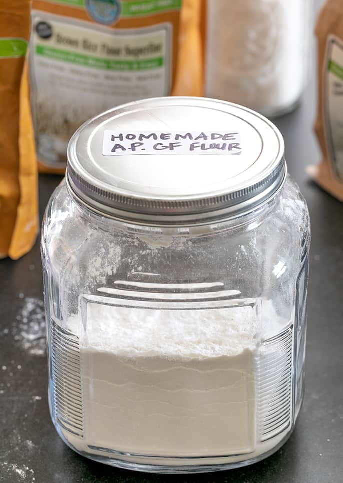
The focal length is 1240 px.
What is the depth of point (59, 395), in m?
0.712
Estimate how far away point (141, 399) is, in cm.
67.3
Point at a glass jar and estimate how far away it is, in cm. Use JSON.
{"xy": [177, 289], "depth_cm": 65.1}
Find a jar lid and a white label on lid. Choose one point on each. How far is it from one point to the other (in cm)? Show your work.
Jar lid: at (176, 161), depth: about 65.9 cm
White label on lid: at (171, 143), depth: about 67.4 cm
Gap in the image plane: about 1.1 cm
Depth gap = 67.4 - 65.9 = 1.5 cm
Distance = sqrt(gap in the image plane^2 + depth gap^2) = sqrt(1.1^2 + 1.5^2) = 1.9 cm
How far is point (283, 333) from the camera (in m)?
0.681
